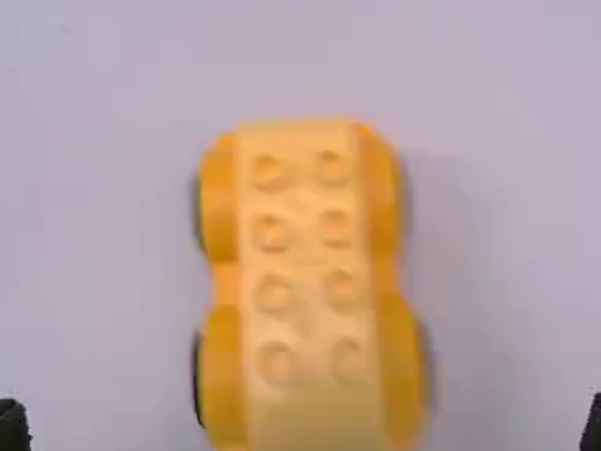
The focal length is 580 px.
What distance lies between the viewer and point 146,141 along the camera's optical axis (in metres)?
0.197

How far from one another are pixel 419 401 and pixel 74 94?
0.502 ft

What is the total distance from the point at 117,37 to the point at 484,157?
0.137 metres

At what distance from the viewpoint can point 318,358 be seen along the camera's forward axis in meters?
0.137

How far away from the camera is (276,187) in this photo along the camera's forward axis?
0.148 m

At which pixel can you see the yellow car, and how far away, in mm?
[316, 300], 141 mm

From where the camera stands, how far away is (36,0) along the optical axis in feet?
0.714

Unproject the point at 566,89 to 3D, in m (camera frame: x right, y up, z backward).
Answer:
(0.092, 0.047, -0.199)

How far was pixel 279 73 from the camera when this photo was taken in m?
0.204

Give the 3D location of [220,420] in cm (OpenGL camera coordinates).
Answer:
(-1.9, -4.7, -14.0)

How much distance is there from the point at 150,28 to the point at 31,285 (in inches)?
3.93

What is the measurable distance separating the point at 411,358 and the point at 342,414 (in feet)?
0.072

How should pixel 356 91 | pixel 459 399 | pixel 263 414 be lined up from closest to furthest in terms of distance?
pixel 263 414 → pixel 459 399 → pixel 356 91

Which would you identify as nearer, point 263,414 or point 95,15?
point 263,414

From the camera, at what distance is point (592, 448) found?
9.3 cm

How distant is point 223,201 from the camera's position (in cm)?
15.6

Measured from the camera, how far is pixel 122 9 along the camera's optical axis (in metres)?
0.215

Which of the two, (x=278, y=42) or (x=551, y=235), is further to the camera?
(x=278, y=42)
